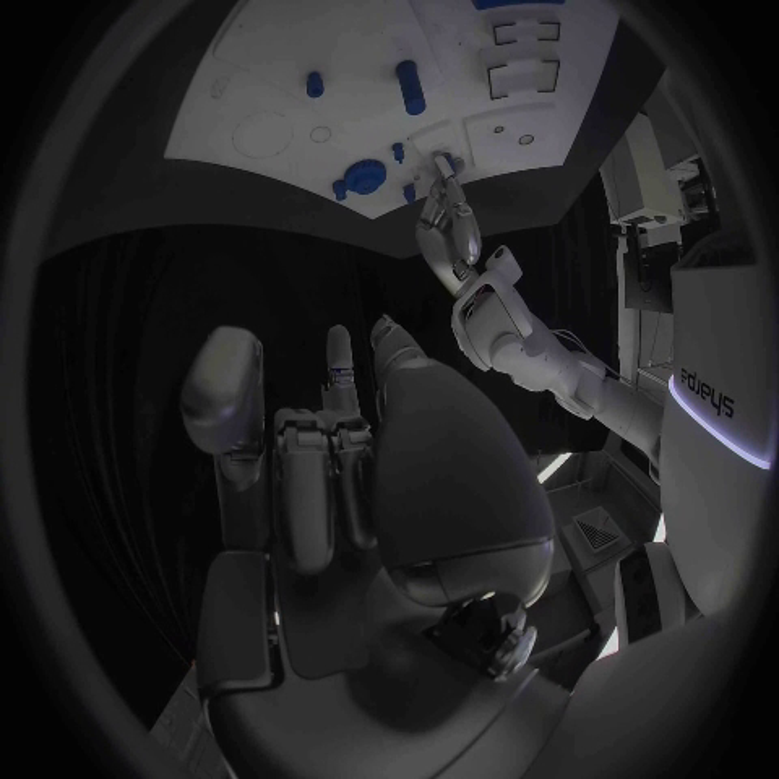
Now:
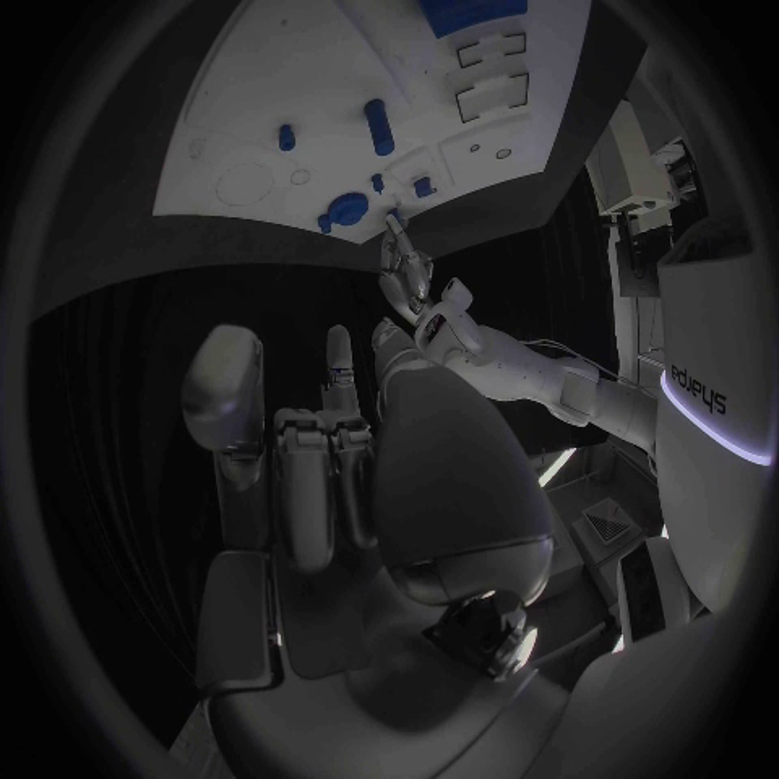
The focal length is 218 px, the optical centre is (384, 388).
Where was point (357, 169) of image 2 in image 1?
[379, 135]
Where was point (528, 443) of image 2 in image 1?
[527, 444]
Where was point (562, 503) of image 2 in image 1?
[553, 508]
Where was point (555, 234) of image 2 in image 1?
[565, 237]
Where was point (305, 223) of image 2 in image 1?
[320, 187]
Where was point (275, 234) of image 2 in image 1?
[287, 196]
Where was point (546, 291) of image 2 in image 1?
[552, 292]
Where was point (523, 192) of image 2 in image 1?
[540, 185]
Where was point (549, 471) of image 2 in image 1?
[543, 474]
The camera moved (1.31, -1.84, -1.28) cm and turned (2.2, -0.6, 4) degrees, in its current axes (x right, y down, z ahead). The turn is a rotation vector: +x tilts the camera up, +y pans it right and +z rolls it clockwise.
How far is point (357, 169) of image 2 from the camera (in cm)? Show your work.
In image 1: (379, 135)
Lens distortion: too large to triangulate
Estimated depth ≈ 21.3 cm
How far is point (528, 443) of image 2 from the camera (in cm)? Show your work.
In image 1: (527, 444)
Lens distortion: too large to triangulate
Estimated depth ≈ 119.2 cm
